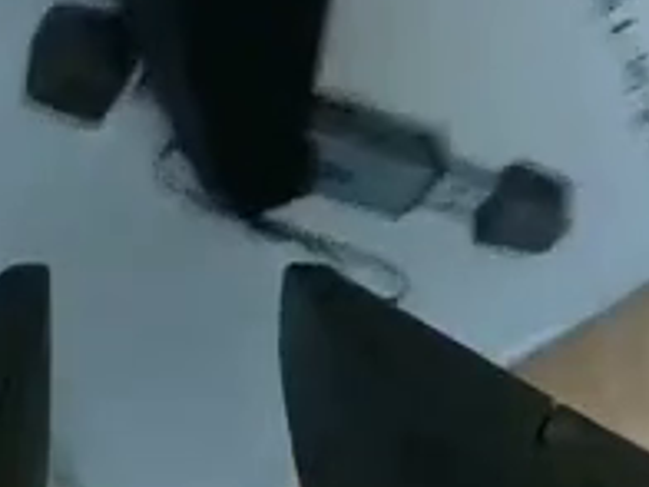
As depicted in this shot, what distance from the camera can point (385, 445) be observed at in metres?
0.085

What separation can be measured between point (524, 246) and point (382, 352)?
0.210 ft

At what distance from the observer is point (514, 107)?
142 millimetres

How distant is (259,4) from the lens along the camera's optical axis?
0.358 ft

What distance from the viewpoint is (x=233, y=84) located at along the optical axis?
0.114 meters

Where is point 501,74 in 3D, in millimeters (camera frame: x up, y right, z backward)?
(21, 21, -140)

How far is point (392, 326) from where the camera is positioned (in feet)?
0.309

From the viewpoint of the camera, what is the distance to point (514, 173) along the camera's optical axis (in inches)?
5.70

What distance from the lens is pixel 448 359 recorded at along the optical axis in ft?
0.289

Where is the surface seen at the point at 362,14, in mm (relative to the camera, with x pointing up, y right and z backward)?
(27, 4, -130)

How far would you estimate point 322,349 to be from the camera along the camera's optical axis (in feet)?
0.311

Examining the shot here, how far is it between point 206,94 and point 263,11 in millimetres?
11

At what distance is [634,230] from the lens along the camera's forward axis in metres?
0.155

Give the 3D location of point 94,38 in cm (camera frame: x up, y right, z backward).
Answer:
(2.3, -2.5, -11.6)

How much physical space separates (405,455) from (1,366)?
0.099 feet
